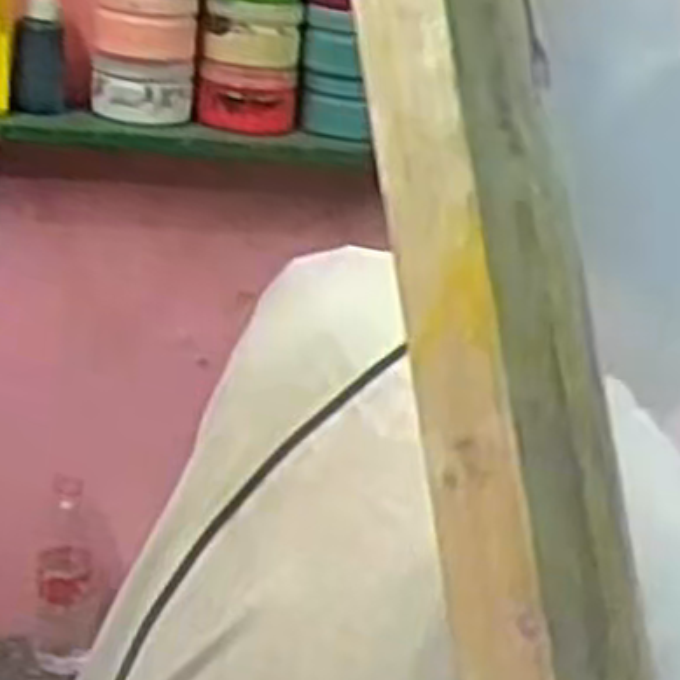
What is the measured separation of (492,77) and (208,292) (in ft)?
3.91

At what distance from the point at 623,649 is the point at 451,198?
111 mm

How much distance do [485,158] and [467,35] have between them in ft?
0.10

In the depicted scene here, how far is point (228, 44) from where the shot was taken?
1.28 m

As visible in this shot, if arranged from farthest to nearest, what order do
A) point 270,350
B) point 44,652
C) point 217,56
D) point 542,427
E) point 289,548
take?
point 44,652
point 217,56
point 270,350
point 289,548
point 542,427

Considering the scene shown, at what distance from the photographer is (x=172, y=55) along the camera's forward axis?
4.065 ft

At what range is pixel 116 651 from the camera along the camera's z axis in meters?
0.86

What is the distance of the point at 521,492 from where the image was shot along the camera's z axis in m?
0.30

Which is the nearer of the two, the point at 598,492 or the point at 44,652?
the point at 598,492

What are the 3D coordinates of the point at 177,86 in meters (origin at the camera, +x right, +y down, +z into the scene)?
(-0.147, -0.230, 1.265)

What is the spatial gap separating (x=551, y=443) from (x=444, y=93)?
84 mm

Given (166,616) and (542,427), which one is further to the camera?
(166,616)

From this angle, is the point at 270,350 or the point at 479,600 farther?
the point at 270,350

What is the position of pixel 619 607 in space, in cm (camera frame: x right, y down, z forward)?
(6.5, 6.2, 31.4)

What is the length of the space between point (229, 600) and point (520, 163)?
532 mm

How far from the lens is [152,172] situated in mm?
1430

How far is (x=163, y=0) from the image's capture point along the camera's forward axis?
123.4 centimetres

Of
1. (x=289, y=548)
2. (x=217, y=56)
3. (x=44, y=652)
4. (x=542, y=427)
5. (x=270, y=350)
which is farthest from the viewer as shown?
(x=44, y=652)

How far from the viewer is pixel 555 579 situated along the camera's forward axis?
303mm

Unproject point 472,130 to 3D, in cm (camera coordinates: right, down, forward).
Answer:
(3.0, -4.8, 31.3)

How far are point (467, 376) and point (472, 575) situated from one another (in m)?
0.05

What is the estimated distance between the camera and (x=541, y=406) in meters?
0.31

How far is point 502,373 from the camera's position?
30.7cm
